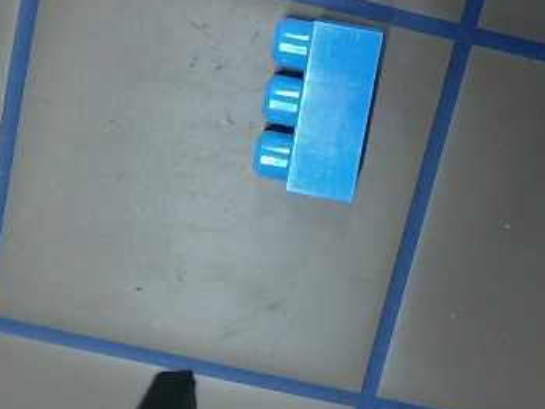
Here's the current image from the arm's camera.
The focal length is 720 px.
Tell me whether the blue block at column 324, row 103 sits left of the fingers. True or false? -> True
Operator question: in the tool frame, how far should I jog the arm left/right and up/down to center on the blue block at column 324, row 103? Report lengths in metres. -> Left: 0.036 m / up: 0.042 m
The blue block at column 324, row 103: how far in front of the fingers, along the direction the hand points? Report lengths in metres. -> 0.235 m
